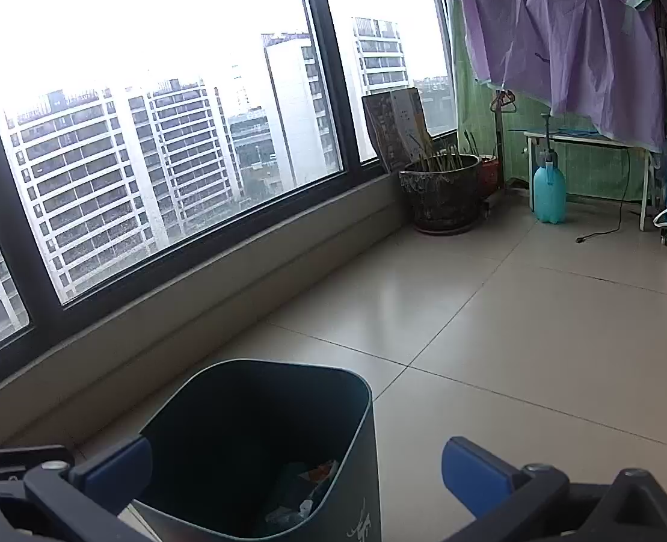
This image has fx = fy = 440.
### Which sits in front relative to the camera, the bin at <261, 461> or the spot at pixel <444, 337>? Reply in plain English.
Closer: the bin at <261, 461>

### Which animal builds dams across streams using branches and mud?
a beaver

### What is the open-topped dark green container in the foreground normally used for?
holding trash

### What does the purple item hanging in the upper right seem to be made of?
It seems to be made of fabric.

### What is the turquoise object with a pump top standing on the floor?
a spray bottle

